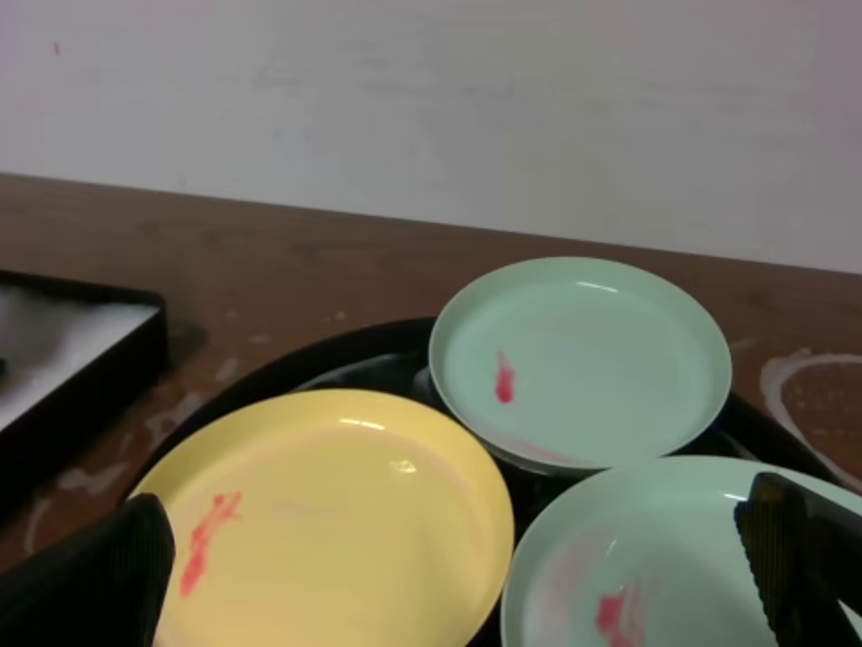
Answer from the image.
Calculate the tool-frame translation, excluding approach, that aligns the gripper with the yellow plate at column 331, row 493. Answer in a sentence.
To line the gripper up with the yellow plate at column 331, row 493 in its own frame, it should move 58 millimetres left and 136 millimetres down.
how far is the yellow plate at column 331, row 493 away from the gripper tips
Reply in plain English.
Straight-line range from the fingertips to the yellow plate at column 331, row 493: 222 millimetres.
